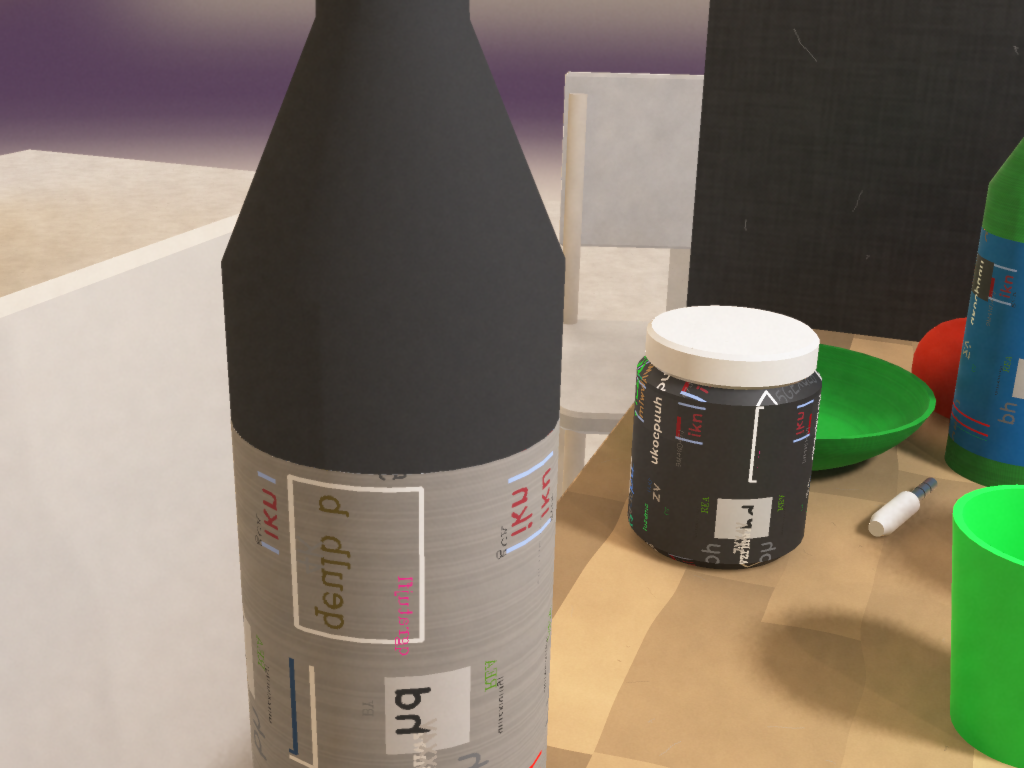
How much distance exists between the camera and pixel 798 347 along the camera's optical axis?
19.32 inches

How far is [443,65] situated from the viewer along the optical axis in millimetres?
236

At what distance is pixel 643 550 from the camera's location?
530mm

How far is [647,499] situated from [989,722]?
170mm

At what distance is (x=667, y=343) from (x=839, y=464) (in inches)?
5.79

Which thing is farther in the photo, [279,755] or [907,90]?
[907,90]

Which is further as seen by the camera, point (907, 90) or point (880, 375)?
point (907, 90)

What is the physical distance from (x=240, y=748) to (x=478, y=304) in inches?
20.92

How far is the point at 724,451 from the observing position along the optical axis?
0.490 m

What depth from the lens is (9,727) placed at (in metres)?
0.502

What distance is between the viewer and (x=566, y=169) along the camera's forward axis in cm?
182.9

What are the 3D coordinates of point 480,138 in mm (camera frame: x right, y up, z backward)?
(-6, 49, -240)

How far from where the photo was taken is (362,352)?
0.767 feet

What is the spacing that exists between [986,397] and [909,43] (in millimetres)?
284

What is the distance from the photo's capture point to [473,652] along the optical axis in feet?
0.865

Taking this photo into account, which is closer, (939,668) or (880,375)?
(939,668)

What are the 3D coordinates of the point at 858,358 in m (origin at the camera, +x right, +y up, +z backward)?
(0.199, 0.015, -0.683)
